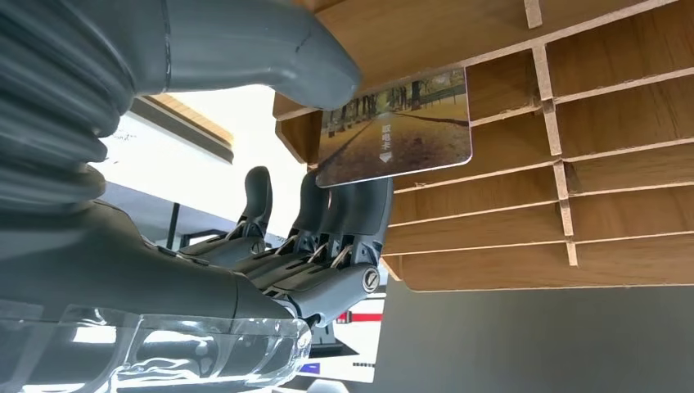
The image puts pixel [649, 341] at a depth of twenty-five centimetres.
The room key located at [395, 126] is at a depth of thirteen centimetres.
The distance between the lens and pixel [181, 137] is thirty centimetres.
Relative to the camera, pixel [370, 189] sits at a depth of fourteen centimetres.
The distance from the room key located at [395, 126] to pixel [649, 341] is twenty-seven centimetres.
